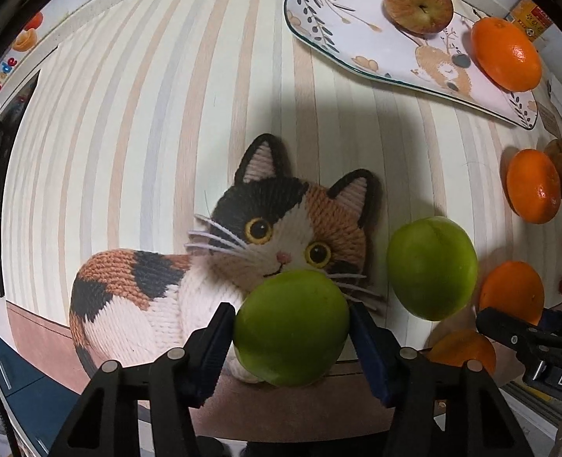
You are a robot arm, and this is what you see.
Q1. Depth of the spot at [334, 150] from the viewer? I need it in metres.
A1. 0.148 m

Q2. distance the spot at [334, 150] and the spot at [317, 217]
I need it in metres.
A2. 0.046 m

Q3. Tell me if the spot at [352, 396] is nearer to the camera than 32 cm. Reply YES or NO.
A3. YES

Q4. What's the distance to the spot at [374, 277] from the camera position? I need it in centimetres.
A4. 14.1 cm

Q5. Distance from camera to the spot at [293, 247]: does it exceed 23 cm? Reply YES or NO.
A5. NO

